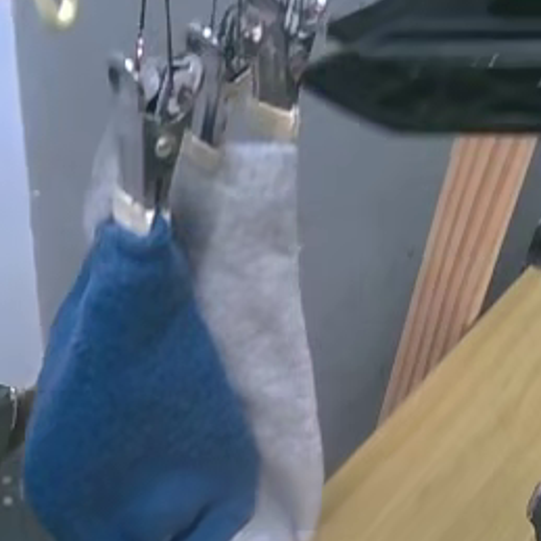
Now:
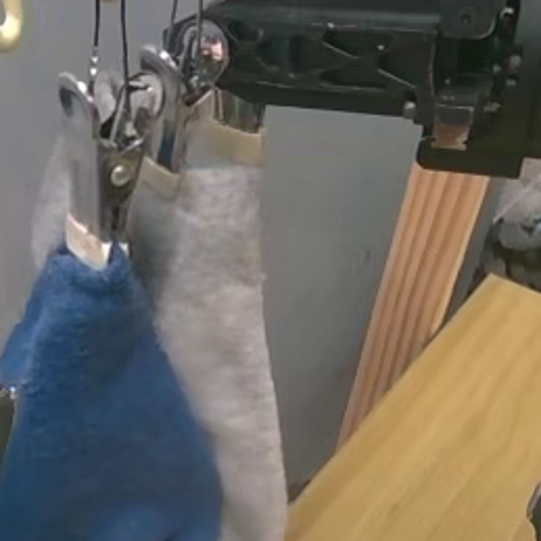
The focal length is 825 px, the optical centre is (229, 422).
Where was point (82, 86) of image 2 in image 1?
[129, 64]
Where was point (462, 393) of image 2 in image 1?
[497, 382]
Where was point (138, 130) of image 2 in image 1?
[181, 106]
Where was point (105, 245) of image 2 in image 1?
[148, 213]
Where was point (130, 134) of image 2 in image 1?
[173, 110]
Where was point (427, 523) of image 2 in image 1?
[458, 504]
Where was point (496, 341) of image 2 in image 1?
[533, 332]
